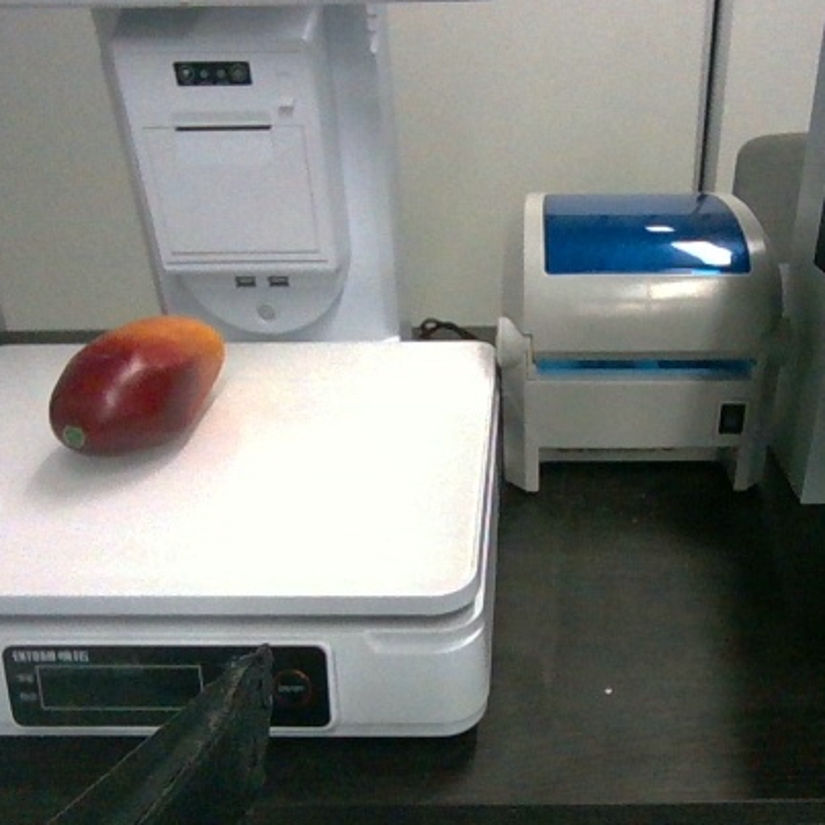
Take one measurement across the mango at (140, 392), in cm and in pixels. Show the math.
Physical size ≈ 6.3 cm
Edges: (114, 331), (162, 442)
Apparent size = sqrt((162 - 114)^2 + (442 - 331)^2) = 121 px
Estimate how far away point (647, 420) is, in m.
0.54
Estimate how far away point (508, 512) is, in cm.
54.7
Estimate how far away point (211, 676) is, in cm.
33.1
